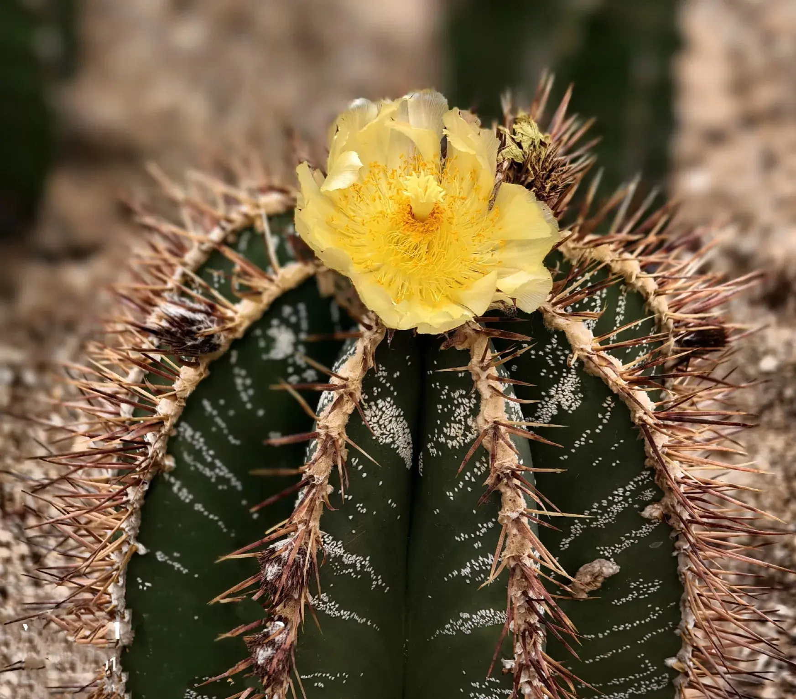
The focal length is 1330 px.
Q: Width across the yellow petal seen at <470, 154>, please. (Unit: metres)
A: 0.015
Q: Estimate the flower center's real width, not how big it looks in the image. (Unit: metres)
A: 0.013
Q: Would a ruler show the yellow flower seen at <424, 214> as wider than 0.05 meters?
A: Yes
